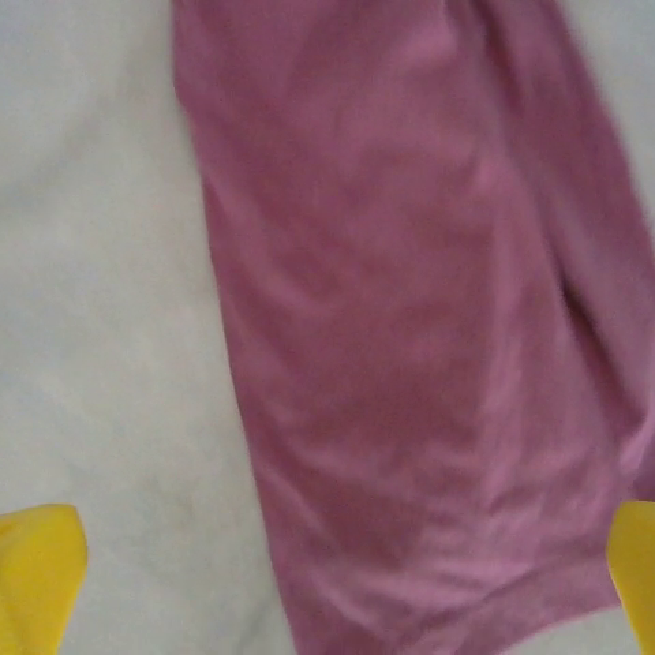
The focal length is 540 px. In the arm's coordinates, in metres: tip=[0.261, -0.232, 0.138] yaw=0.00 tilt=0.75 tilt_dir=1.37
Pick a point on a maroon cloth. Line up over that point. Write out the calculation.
Maroon cloth: at (460, 382)
Going straight down, the gripper lands at: (288, 505)
Offset right in the image ≈ 0.070 m
Offset up in the image ≈ 0.046 m
Image right, in the arm's axes = (cos(yaw), sin(yaw)) = (cos(0.00), sin(0.00)) = (1.000, 0.000)
Image up, in the arm's axes = (-sin(yaw), cos(yaw)) = (0.000, 1.000)
Move = offset right * image right + offset up * image up = 0.070 * (1.000, 0.000) + 0.046 * (0.000, 1.000) = (0.070, 0.046) m
Goal = tip + move = (0.261, -0.232) + (0.070, 0.046) = (0.331, -0.186) m
Distance to move = sqrt(0.070^2 + 0.046^2) = 0.084 m
Lined up already (within 0.02 m)? 0.084 >= 0.02, so no
